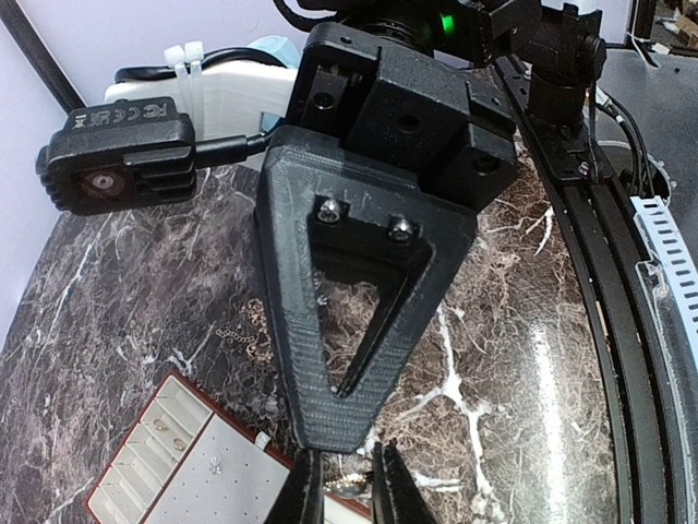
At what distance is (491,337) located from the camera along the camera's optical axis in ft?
0.832

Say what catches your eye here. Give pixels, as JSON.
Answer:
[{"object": "thin chain", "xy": [235, 333]}]

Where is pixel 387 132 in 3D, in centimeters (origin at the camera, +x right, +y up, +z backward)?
(1.3, 3.5, -9.7)

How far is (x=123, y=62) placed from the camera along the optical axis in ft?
1.697

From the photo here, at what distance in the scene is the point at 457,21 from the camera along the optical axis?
0.149 meters

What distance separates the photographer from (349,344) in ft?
0.913

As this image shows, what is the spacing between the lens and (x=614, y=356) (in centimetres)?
22.0

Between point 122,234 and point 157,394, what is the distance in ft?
0.836

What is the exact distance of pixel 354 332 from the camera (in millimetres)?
283

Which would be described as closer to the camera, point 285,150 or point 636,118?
point 285,150

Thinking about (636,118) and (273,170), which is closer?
(273,170)

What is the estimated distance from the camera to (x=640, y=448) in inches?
6.94

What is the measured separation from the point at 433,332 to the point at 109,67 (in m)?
0.679

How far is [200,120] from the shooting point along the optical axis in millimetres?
114

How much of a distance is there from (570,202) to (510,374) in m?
0.174

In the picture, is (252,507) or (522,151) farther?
(522,151)

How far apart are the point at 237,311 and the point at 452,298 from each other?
182 millimetres

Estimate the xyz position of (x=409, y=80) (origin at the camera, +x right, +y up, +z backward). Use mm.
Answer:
(18, 46, -85)
